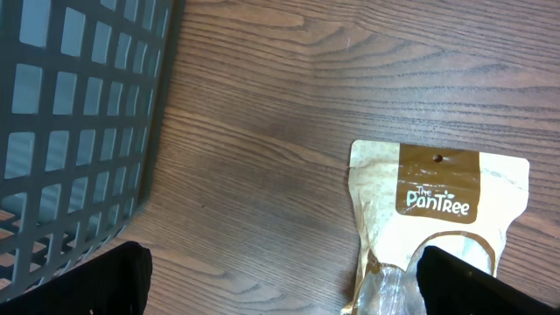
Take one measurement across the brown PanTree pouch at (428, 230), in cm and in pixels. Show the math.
True size ≈ 13.1 cm
Endpoints: (357, 227), (505, 235)
Size in the image = √((505 − 357)² + (235 − 227)²) = 148 px
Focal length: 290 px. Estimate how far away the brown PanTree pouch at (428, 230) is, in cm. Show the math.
Depth = focal length × true size / size in the image = 290 × 13.1 / 148 = 25.7 cm
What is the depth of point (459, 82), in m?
0.26
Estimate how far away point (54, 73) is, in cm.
16.0
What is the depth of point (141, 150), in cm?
27.3
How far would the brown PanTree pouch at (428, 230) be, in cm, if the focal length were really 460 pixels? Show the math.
Depth = focal length × true size / size in the image = 460 × 13.1 / 148 = 40.7 cm
